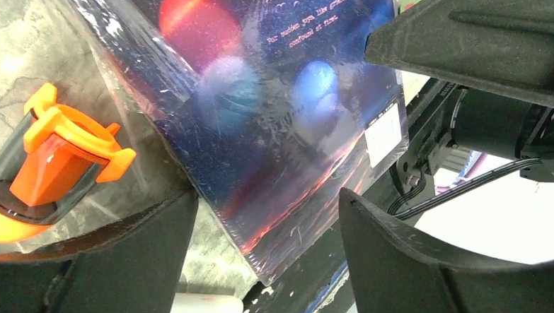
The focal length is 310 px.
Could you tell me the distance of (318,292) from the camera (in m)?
0.249

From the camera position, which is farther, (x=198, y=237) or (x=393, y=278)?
(x=198, y=237)

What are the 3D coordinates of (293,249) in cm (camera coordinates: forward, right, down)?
(18.2, 1.0, 5.5)

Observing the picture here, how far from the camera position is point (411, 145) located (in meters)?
0.255

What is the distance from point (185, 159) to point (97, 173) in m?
0.032

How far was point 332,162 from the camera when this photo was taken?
17.9cm

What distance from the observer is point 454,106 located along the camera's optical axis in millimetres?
269

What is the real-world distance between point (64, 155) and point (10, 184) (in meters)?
0.020

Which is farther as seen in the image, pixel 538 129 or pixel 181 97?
pixel 538 129

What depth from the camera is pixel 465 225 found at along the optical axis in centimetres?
43.6

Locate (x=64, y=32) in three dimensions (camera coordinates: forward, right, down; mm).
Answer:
(103, -72, -42)

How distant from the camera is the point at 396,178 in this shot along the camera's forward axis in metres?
0.262

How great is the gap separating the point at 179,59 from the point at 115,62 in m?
0.021

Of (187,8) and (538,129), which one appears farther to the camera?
(538,129)

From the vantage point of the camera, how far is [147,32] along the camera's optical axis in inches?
4.06

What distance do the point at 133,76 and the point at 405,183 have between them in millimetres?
237

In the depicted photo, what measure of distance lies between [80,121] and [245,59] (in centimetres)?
6.5

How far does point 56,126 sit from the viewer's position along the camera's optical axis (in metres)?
0.090

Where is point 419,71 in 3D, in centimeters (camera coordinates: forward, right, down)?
(12.6, 5.9, -3.5)

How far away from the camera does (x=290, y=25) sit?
13.4 cm

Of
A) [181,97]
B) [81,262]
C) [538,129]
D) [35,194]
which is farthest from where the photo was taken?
[538,129]

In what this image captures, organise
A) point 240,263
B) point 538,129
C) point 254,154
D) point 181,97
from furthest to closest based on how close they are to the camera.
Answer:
point 538,129 > point 240,263 > point 254,154 > point 181,97

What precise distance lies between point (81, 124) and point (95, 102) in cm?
1.8
